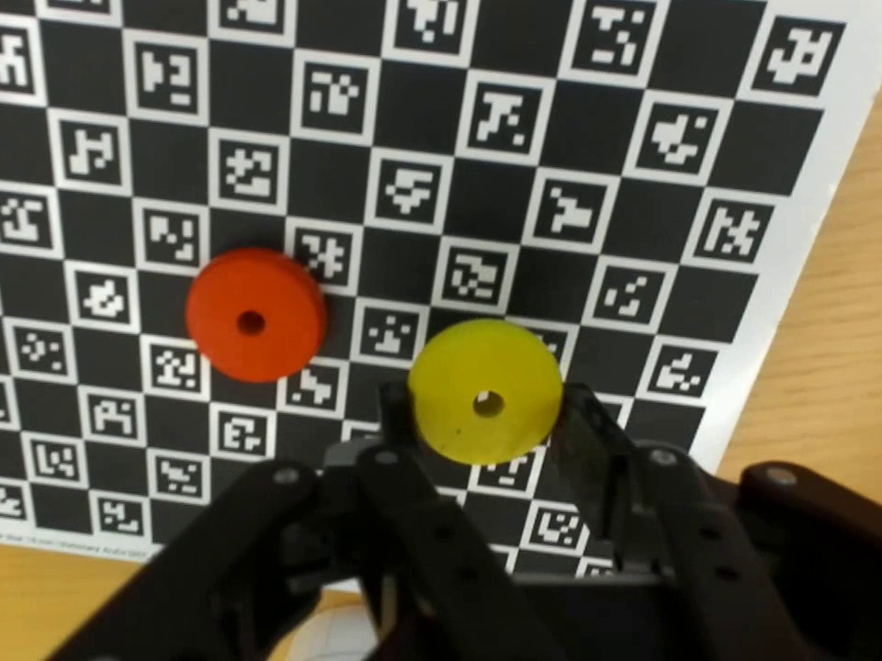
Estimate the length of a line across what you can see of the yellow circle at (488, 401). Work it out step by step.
Actual size ≈ 3.5 cm
Edge pixels: (472, 320), (500, 462)
Size in the image = √((500 − 472)² + (462 − 320)²) = 145 px
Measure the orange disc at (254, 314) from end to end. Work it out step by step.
Actual size ≈ 3.6 cm
Edge pixels: (206, 266), (305, 364)
Size in the image = √((305 − 206)² + (364 − 266)²) = 139 px
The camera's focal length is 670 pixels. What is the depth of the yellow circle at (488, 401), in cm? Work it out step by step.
Distance from the camera = focal length × actual size ÷ size in the image = 670 × 3.5 ÷ 145 = 16.2 cm
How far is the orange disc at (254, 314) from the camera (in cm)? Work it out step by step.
Distance from the camera = focal length × actual size ÷ size in the image = 670 × 3.6 ÷ 139 = 17.4 cm
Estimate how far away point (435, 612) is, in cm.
8.0
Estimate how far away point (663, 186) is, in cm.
16.1
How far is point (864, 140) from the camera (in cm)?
16.9
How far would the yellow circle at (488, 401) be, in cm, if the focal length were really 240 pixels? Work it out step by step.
Distance from the camera = focal length × actual size ÷ size in the image = 240 × 3.5 ÷ 145 = 5.8 cm
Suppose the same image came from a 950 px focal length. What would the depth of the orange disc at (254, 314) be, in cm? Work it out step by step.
Distance from the camera = focal length × actual size ÷ size in the image = 950 × 3.6 ÷ 139 = 24.6 cm
